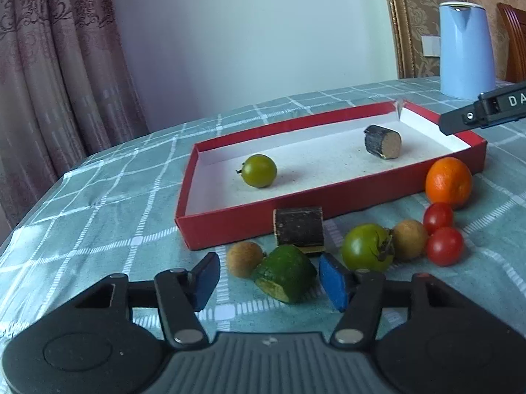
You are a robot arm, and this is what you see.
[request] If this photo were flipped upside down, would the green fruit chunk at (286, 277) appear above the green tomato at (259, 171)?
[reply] yes
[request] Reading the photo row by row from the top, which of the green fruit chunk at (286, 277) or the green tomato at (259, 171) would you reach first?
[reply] the green tomato
